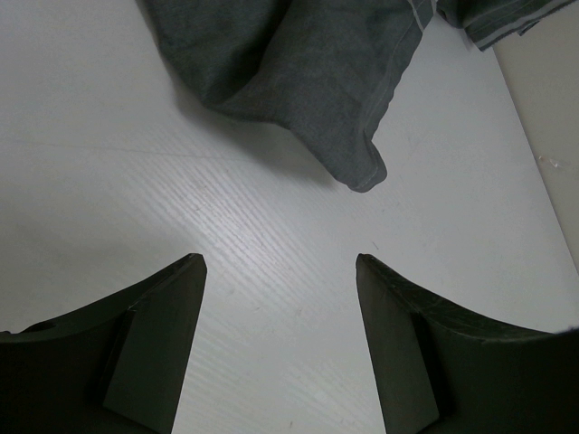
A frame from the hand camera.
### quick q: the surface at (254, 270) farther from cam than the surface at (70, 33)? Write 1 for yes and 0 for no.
1

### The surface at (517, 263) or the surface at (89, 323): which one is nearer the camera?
That's the surface at (89, 323).

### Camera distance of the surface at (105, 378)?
I'd estimate 7.1 centimeters.

